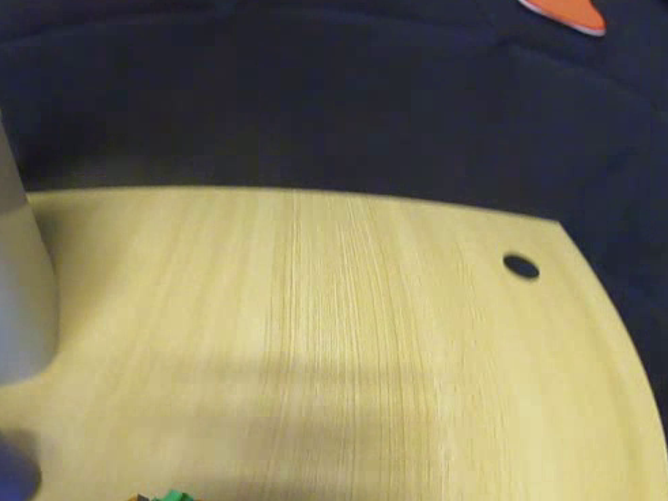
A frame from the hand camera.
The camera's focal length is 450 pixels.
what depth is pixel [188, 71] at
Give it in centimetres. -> 46.7 cm
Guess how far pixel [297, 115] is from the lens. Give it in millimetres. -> 542 mm
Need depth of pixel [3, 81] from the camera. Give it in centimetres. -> 38.3 cm
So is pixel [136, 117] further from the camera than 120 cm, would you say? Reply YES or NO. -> NO
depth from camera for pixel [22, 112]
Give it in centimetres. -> 42.3 cm
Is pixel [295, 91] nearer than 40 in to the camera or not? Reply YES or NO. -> YES
